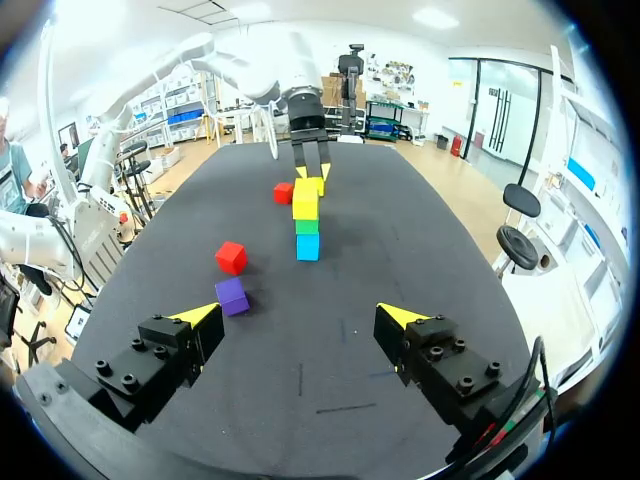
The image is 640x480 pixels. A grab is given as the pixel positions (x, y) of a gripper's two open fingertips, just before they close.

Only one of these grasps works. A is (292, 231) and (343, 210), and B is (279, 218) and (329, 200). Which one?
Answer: B

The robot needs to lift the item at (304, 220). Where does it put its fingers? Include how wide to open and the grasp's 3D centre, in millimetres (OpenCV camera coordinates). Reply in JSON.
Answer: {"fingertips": [[287, 210], [324, 209]], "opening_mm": 51, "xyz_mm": [-1, -30, 285]}

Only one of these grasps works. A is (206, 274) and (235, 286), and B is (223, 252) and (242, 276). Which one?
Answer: B

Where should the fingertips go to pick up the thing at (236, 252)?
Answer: [[214, 264], [243, 274]]

